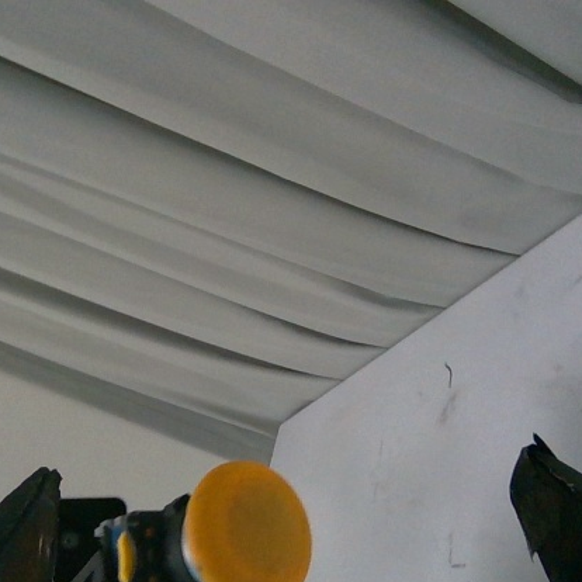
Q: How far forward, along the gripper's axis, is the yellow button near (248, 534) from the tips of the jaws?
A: 0.025 m
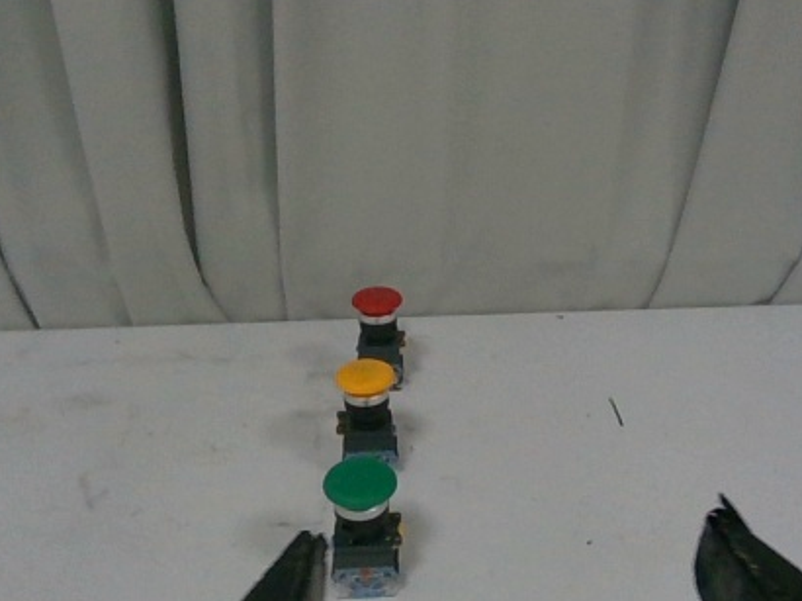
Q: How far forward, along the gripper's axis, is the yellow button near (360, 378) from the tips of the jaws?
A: 0.340 m
